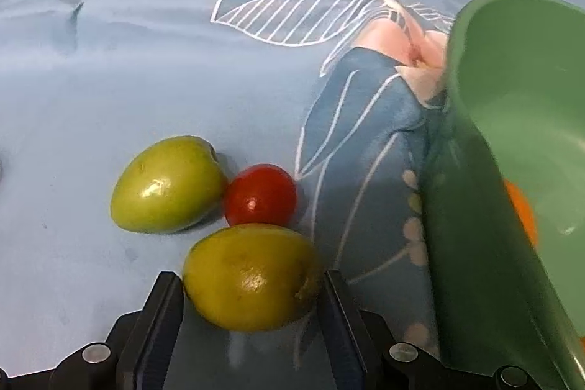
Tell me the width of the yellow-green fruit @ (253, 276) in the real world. About 0.041 m
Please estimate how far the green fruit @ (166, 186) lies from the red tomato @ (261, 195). About 0.032 m
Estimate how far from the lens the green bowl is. About 0.081 m
